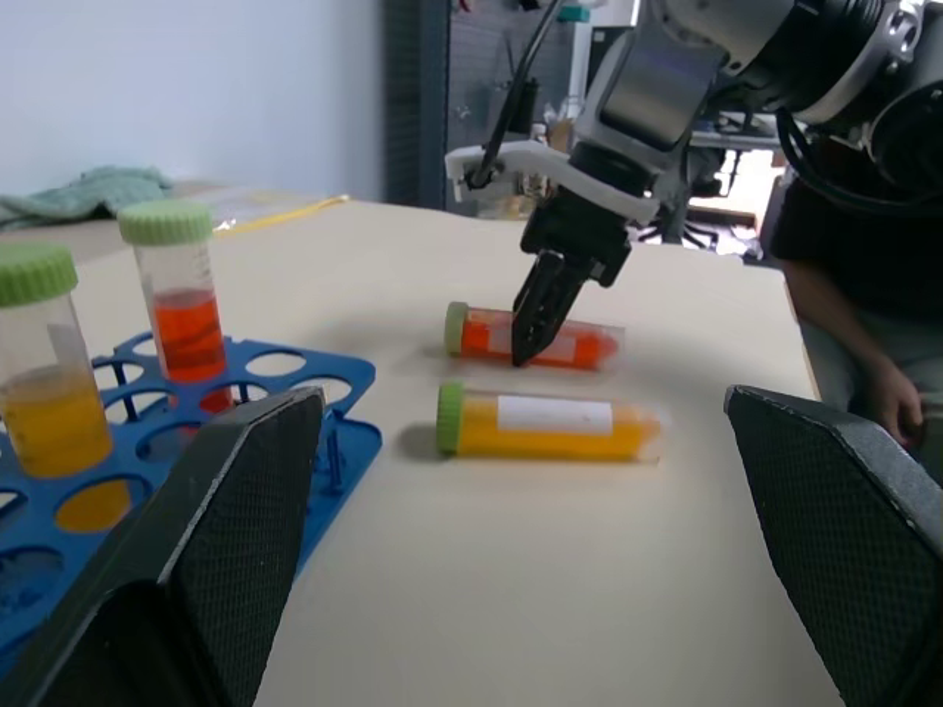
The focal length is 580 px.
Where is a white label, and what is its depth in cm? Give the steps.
Position in the image: (519, 413)
Edge pixels: (499, 413), (612, 418)
Size in pixels = √((612 - 499)² + (418 - 413)²) = 113 px
Real size ≈ 5.6 cm
Depth = focal length × real size / size in pixels = 580 × 5.6 / 113 = 28.7 cm
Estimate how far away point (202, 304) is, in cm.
24.5
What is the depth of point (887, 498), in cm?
6.3
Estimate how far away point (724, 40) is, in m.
0.28
